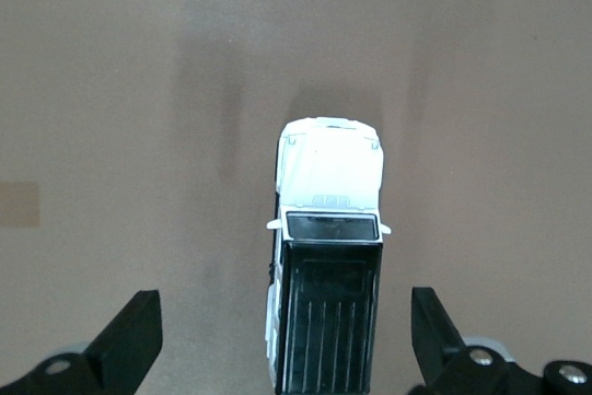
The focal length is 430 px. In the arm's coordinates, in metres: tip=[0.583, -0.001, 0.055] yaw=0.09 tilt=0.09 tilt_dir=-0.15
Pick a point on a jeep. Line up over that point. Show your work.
Jeep: at (325, 253)
Spot straight below the gripper: (288, 284)
Gap right in the image ≈ 0.016 m
Gap up in the image ≈ 0.012 m
Image right, in the arm's axes = (cos(yaw), sin(yaw)) = (cos(0.09), sin(0.09)) = (0.996, 0.090)
Image up, in the arm's axes = (-sin(yaw), cos(yaw)) = (-0.090, 0.996)
Move = gap right * image right + gap up * image up = 0.016 * (0.996, 0.090) + 0.012 * (-0.090, 0.996) = (0.015, 0.013) m
Goal = tip + move = (0.583, -0.001) + (0.015, 0.013) = (0.598, 0.012) m
Length of the move = sqrt(0.015^2 + 0.013^2) = 0.01985 m
Lined up to begin with (within 0.02 m)? 0.01985 < 0.02, so yes
